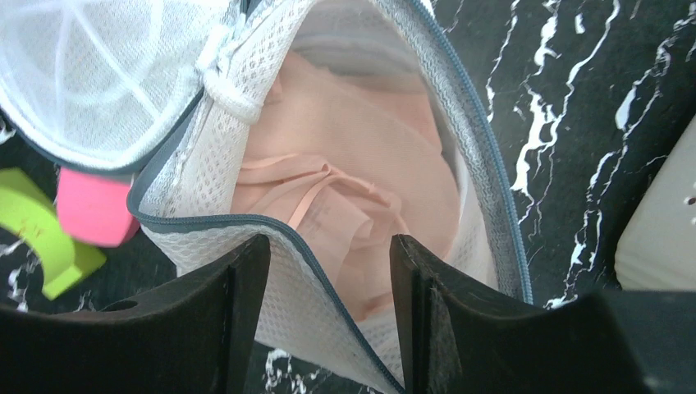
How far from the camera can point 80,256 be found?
0.213 meters

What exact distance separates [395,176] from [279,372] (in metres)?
0.162

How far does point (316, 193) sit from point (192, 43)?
0.101 m

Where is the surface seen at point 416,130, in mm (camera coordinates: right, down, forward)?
(41, -43, 215)

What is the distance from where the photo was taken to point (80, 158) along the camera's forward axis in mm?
186

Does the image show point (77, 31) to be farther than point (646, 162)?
No

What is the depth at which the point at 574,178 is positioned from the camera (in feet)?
0.784

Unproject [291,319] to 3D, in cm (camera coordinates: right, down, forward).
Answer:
(-2.5, 5.3, 15.9)

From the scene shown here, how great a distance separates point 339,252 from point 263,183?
0.063m

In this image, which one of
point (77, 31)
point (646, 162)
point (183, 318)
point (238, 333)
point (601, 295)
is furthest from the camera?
point (646, 162)

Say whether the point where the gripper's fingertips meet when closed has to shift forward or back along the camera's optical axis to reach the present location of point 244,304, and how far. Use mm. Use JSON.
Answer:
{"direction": "back", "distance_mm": 41}

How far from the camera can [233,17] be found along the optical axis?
14.1cm

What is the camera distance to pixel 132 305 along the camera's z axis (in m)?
0.073

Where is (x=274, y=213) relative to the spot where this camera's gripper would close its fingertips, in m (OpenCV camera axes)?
(-0.036, -0.009, 0.065)

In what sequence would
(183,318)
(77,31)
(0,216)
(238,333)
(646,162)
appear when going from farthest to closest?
(646,162) > (0,216) > (77,31) > (238,333) > (183,318)

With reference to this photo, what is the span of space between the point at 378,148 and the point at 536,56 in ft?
0.380

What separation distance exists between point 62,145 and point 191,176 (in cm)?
10.3

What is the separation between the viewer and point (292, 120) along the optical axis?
0.207 m

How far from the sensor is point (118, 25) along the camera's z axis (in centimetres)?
17.3

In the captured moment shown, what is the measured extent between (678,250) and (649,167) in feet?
0.224

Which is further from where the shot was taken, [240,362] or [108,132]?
[108,132]

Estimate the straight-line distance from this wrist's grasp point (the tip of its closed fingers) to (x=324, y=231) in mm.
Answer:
72

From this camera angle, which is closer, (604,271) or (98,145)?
(98,145)

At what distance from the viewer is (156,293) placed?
0.084 metres

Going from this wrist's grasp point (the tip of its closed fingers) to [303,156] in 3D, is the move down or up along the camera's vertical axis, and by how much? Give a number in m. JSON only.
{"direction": "up", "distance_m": 0.043}

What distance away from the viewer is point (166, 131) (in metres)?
0.173

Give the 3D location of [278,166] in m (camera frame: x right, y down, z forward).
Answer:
(-0.041, -0.020, 0.208)
